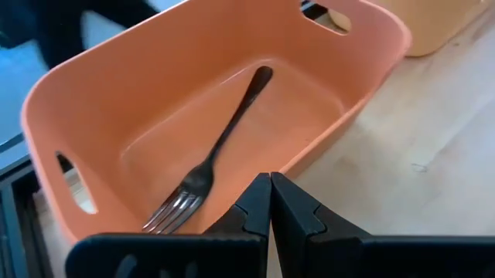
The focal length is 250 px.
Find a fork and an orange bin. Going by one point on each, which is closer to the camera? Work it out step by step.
Fork: at (175, 209), depth ≈ 17.4 cm
Orange bin: at (128, 110), depth ≈ 20.1 cm
Depths: 17.4 < 20.1
Closer: fork
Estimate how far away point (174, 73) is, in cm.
21.2
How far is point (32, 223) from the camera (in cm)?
18.3
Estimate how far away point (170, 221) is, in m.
0.170
